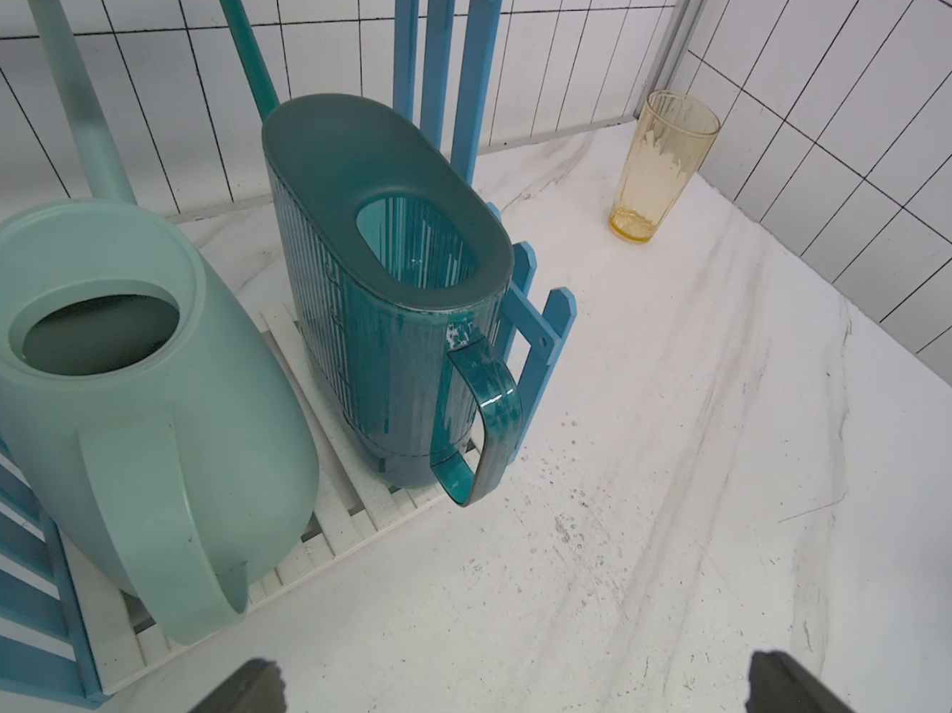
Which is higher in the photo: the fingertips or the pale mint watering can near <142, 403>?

The pale mint watering can near <142, 403>.

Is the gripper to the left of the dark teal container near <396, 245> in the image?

Nope.

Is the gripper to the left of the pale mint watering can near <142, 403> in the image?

Nope.

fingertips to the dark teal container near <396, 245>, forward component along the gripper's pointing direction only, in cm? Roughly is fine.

20 cm.

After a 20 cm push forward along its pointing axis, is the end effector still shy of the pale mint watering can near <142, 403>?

Nope.

